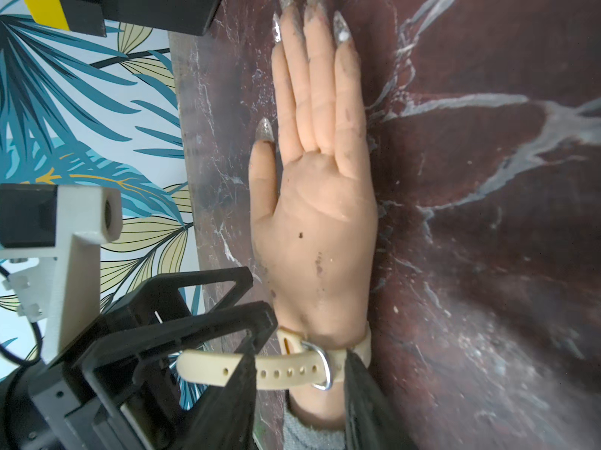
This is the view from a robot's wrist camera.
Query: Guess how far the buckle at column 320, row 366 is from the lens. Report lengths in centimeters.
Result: About 11.7 cm
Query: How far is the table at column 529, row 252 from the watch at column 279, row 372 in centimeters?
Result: About 10.4 cm
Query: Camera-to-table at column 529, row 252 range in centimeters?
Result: About 8.4 cm
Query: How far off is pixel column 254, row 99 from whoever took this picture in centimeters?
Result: About 22.6 cm
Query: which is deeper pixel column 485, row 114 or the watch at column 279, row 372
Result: The watch at column 279, row 372
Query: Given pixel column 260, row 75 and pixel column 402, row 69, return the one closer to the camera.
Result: Pixel column 402, row 69
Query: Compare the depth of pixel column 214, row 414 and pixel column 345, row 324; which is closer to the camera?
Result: Pixel column 214, row 414
